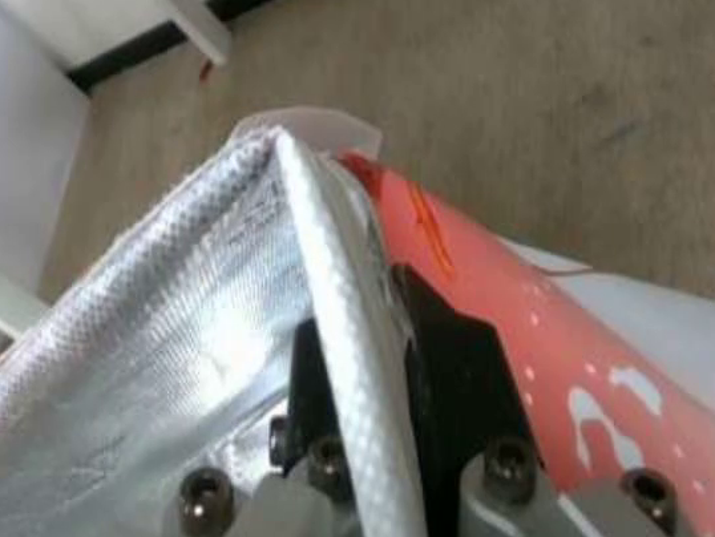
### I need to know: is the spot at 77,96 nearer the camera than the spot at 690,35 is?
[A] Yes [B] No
[B] No

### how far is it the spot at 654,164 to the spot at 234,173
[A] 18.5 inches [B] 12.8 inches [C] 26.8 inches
[C] 26.8 inches

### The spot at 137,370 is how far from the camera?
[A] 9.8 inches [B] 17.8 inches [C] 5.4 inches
[C] 5.4 inches

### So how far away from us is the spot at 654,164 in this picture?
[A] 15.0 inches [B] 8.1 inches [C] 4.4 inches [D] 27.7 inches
[D] 27.7 inches

